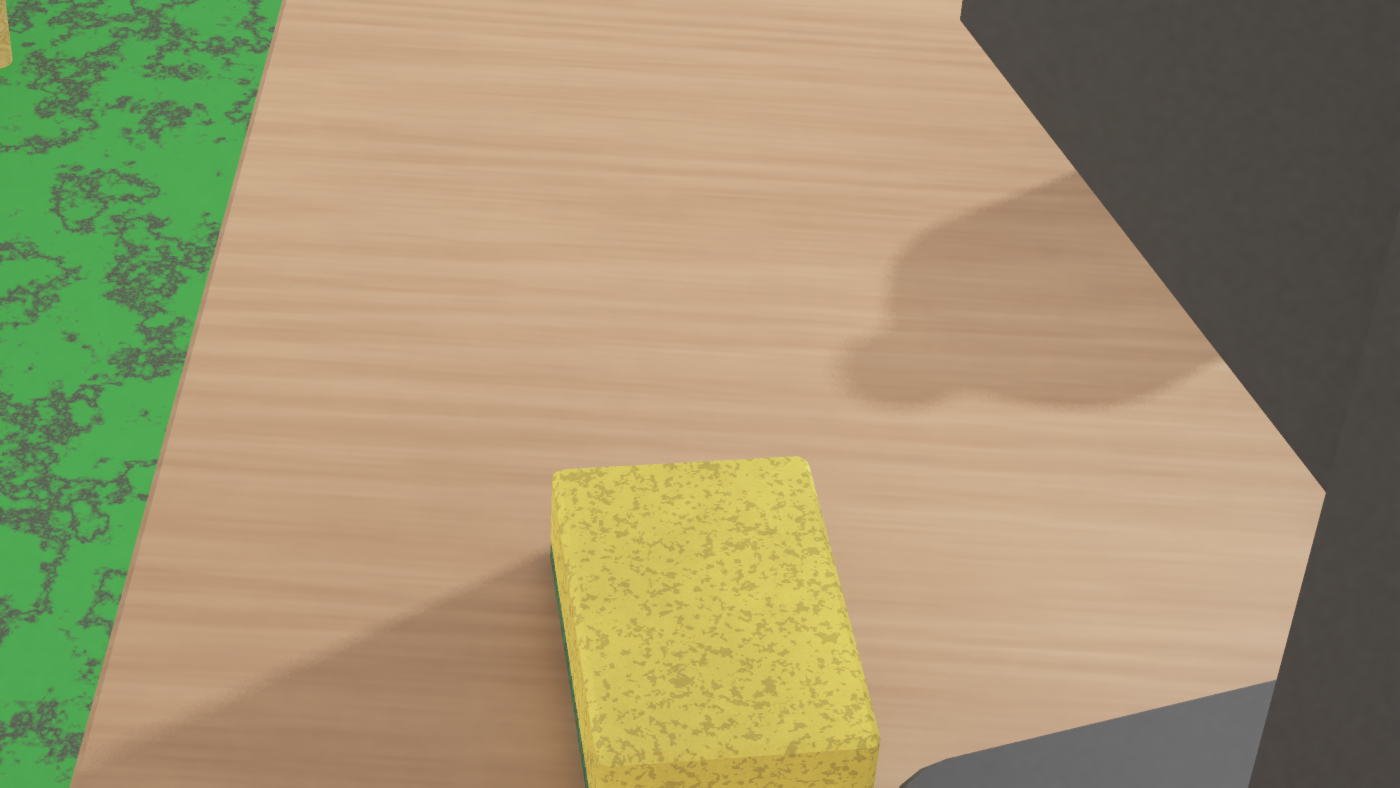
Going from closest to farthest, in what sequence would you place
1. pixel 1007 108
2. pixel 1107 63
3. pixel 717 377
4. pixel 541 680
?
pixel 1107 63, pixel 541 680, pixel 717 377, pixel 1007 108

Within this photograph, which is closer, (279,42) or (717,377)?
(717,377)

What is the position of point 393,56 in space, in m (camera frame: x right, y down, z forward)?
(-0.105, -0.116, 0.969)

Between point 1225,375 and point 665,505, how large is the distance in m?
0.203

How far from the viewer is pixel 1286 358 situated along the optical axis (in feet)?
2.069

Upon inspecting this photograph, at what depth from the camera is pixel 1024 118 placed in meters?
0.960

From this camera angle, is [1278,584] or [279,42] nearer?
[1278,584]

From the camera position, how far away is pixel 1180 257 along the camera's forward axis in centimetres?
67.0

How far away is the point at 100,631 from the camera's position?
1943 mm

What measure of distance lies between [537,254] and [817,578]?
196 millimetres

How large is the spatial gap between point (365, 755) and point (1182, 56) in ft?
0.885

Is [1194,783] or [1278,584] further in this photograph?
[1278,584]

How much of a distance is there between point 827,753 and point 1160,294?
257 millimetres

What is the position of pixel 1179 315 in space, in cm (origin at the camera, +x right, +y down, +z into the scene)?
(15.0, -2.4, 88.1)

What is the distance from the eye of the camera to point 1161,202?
674mm

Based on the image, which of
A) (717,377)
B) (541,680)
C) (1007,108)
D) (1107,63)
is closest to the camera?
(1107,63)

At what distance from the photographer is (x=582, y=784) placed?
719 mm

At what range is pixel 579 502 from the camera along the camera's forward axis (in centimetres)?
75.3

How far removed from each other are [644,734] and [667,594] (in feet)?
0.163

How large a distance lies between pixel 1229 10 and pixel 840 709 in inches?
7.76

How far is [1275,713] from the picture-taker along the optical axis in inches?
24.00

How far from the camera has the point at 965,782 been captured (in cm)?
71.3

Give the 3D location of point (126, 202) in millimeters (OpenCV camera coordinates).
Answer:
(-471, -157, 2321)
